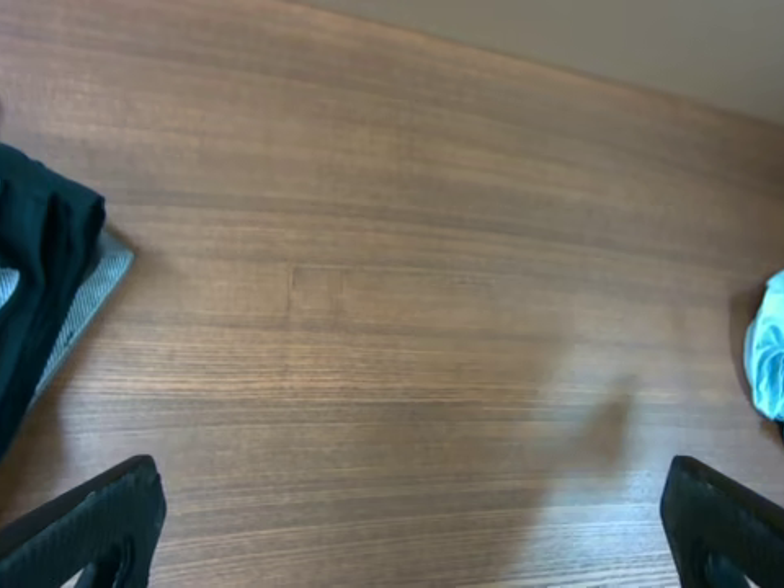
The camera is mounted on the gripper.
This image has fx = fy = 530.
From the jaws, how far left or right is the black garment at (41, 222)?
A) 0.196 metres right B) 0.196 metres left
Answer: B
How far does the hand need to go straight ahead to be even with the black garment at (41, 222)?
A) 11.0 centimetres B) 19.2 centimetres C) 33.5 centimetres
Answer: B
